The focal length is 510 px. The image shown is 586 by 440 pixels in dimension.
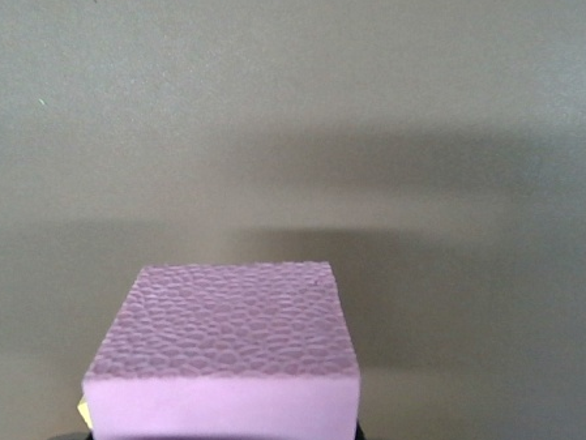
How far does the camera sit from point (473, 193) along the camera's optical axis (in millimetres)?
264

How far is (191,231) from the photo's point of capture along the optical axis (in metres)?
0.27

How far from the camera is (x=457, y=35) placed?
0.25 meters

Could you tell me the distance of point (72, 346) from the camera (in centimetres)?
27.7

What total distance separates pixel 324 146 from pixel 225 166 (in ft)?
0.17

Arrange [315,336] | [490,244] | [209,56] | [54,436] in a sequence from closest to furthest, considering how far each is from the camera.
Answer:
[315,336]
[209,56]
[490,244]
[54,436]

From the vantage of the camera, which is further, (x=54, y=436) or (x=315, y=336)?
(x=54, y=436)

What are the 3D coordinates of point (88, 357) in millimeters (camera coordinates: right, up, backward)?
(-116, -78, -279)

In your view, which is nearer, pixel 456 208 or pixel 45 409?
pixel 456 208

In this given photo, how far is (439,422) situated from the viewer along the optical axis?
0.29 metres

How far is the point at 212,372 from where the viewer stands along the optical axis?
0.10 meters

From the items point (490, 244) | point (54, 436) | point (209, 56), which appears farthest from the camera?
point (54, 436)

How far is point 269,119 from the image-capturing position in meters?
0.25

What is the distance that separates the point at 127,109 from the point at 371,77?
0.12 metres

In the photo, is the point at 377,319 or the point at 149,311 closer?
the point at 149,311

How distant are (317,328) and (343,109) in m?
0.16

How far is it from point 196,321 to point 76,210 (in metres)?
0.17

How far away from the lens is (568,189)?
264mm

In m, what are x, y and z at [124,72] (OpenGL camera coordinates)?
(-0.084, 0.073, -0.248)

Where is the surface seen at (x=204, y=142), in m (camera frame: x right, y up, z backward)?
(-0.045, 0.039, -0.256)

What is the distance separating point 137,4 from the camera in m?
0.24
